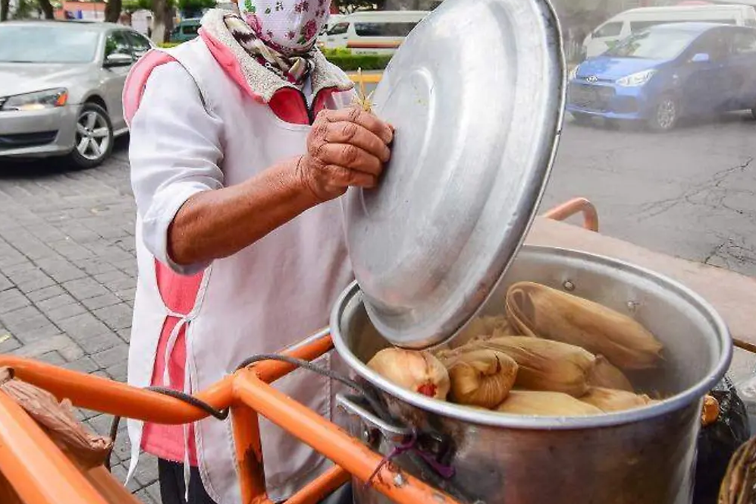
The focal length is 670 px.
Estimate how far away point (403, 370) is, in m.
0.956
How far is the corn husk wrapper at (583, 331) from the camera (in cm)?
122.9
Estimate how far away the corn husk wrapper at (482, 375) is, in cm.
102.5
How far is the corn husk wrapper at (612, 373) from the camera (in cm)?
120.0
